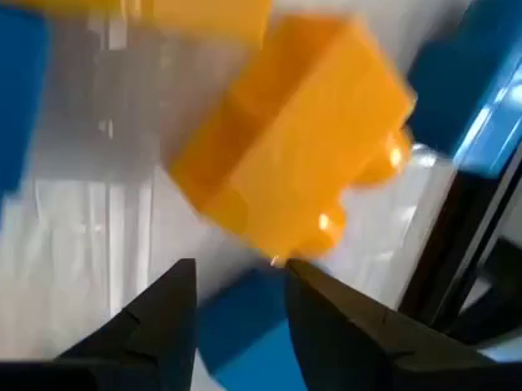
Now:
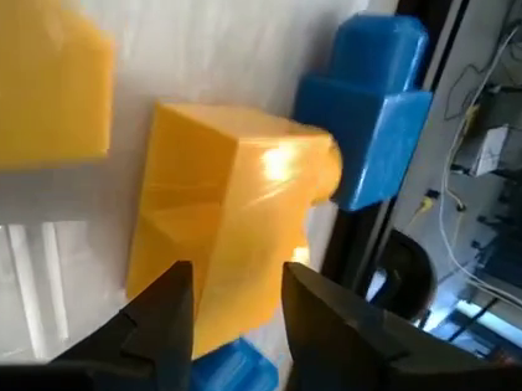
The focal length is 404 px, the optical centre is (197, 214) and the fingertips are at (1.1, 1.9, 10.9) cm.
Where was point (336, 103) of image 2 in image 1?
[453, 64]
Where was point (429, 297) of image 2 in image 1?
out of view
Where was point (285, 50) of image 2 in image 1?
[410, 23]
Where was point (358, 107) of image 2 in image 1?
[477, 62]
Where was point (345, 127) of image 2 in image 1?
[455, 87]
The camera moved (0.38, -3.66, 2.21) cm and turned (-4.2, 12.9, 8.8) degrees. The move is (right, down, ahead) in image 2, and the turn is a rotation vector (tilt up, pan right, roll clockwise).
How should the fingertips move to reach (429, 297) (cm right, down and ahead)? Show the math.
Match in image 1: out of view, so can't triangulate
Depth by eye ≈ 21.8 cm
Right of the camera ≈ 12.7 cm
Down from the camera ≈ 4.5 cm
From the fingertips = (right, down, depth) − fingertips = (12.7, 4.5, 21.8) − (1.1, 1.9, 10.9) = (11.6, 2.6, 10.9) cm
Between the fingers? no
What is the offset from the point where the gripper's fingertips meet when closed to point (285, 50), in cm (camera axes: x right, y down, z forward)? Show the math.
Match in image 1: (410, 23)
Lens distortion: small
With the camera's turn undone = (410, 23) rotated by (4.2, -12.9, -8.8) degrees = (279, -20)
Disparity in y = -20 − 50 = -70 px
Pixels from centre = -20 − 214 = -234 px
Depth = (focal length × move down − pixels from centre × move ahead) / disparity = (404 × (-3.66) − (-234) × 2.21) / (-70) = (-1478.64 − (-517.14)) / (-70) = -961.5 / (-70) = 13.7 cm
Right of the camera = (x − centre x) × depth / focal length = (285 − 197) × 13.7 / 404 = 3.0 cm
Down from the camera = (y − centre y) × depth / focal length = (50 − 214) × 13.7 / 404 = -5.6 cm
From the fingertips = (right, down, depth) − fingertips = (3.0, -5.6, 13.7) − (1.1, 1.9, 10.9) = (1.9, -7.5, 2.8) cm
Between the fingers? no
